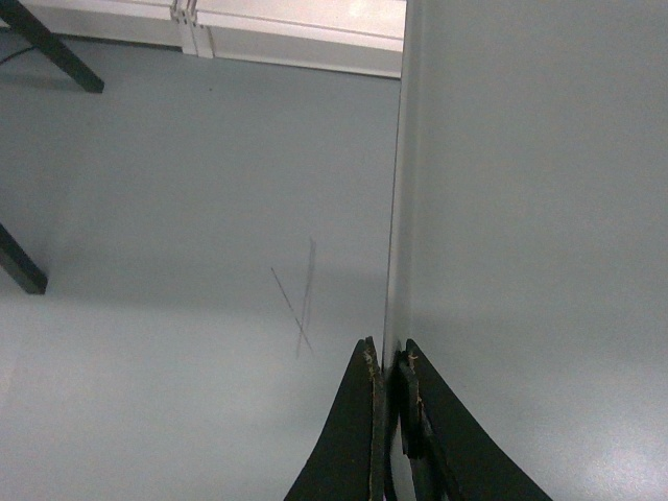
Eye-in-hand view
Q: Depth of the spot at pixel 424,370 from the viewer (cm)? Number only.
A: 8.4
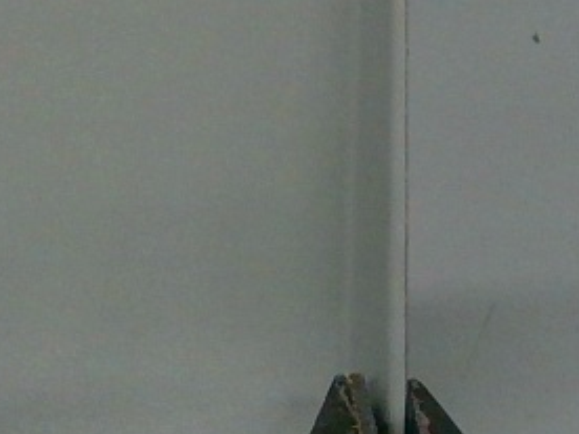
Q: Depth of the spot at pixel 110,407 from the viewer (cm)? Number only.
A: 11.3
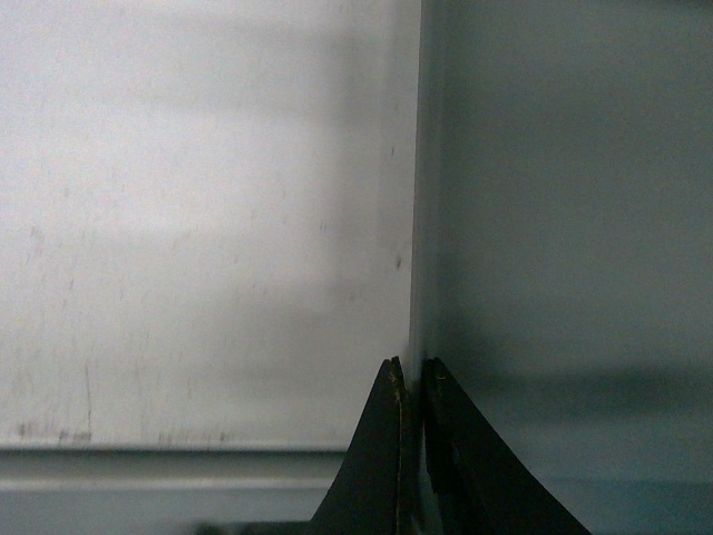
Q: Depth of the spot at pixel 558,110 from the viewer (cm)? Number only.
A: 10.9
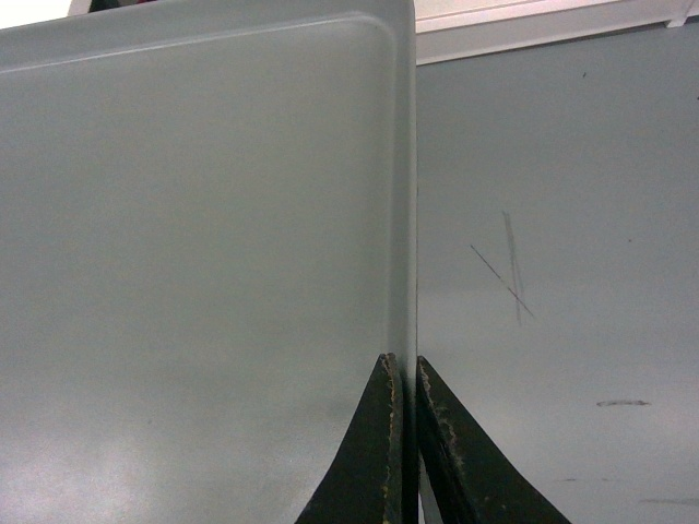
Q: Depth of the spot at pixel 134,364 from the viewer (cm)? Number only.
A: 12.4
